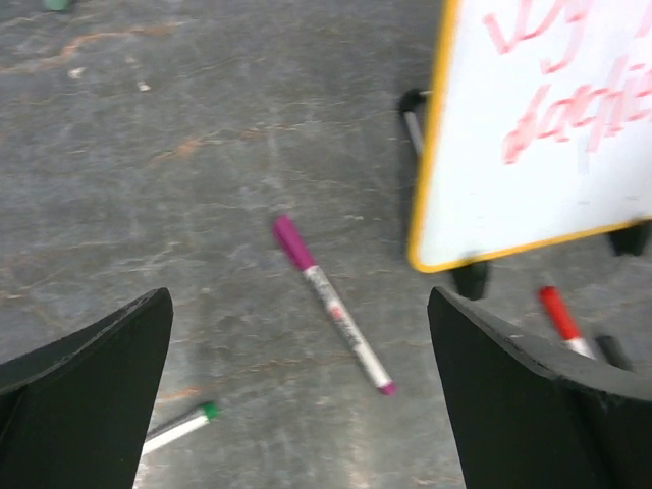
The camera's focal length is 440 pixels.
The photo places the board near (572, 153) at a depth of 29.1cm.
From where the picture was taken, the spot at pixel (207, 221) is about 30.3cm away.
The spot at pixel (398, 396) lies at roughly 30.3cm from the camera.
